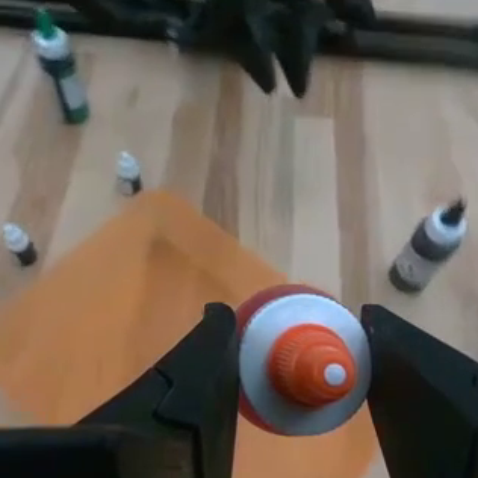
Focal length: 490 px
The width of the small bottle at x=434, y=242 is 0.032 m.
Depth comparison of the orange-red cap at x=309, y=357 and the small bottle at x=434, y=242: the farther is the small bottle.
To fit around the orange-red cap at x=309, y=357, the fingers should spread 0.015 m.
